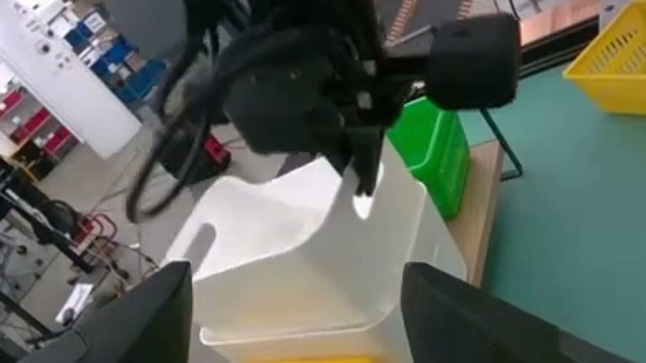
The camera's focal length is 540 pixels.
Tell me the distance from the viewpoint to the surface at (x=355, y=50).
Close to 26.3 centimeters.
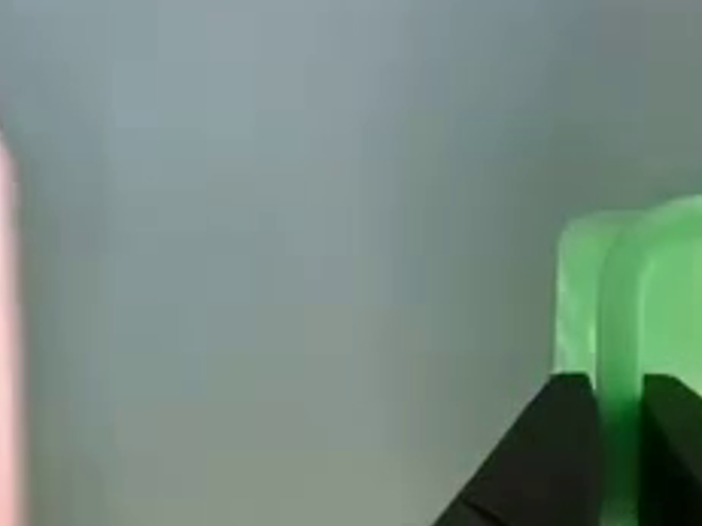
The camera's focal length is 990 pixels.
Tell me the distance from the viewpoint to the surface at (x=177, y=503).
Close to 20.1 centimeters.
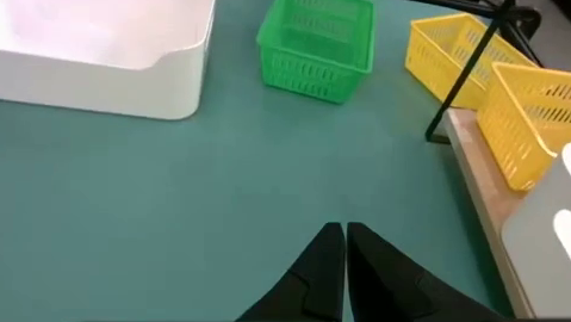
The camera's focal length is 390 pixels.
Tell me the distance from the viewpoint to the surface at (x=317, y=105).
Close to 41.2 centimeters.
